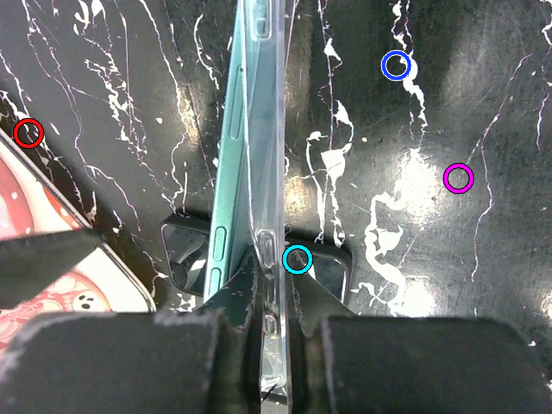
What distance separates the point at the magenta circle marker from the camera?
18.4 centimetres.
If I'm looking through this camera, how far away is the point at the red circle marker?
27.7 centimetres.
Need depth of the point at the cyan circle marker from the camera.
13.0 centimetres.
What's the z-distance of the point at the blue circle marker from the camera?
16.7 centimetres.
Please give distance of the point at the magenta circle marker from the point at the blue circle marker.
7.0 centimetres.
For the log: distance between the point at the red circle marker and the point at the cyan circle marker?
27.4 centimetres.
